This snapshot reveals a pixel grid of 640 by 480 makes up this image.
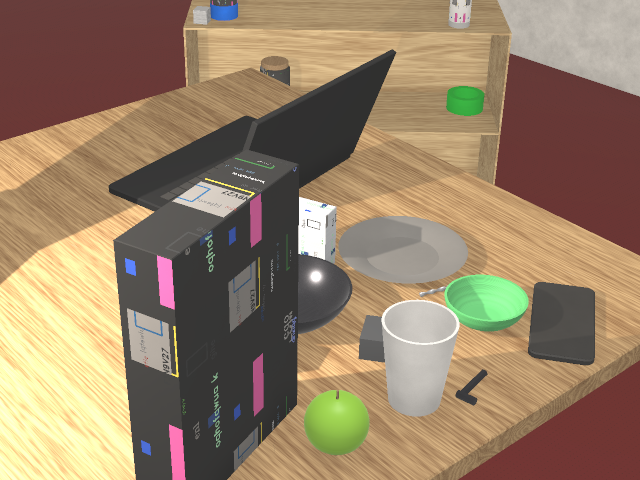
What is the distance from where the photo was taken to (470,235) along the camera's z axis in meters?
1.437

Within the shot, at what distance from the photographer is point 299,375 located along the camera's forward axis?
117.4cm

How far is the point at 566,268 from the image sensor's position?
1371 millimetres

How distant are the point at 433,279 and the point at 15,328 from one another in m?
0.497

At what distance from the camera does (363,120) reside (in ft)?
5.158

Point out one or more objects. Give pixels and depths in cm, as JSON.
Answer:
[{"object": "hex key", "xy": [469, 387], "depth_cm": 114.9}, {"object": "phone", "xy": [562, 323], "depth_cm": 125.2}]

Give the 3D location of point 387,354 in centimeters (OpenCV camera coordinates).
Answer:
(6.8, 11.6, 109.4)

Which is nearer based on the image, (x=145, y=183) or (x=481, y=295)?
(x=481, y=295)

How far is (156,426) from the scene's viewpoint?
94.6 cm

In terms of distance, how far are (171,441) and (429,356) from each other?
0.902ft

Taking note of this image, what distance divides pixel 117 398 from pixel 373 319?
0.971 feet

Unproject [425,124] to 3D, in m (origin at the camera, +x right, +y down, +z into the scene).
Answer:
(0.302, -0.330, 3.083)

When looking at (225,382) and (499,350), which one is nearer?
(225,382)

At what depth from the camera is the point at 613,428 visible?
2422 mm

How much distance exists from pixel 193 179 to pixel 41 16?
11.247 ft

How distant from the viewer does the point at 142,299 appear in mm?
879

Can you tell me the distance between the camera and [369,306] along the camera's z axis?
4.232ft

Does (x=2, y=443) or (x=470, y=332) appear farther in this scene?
(x=470, y=332)
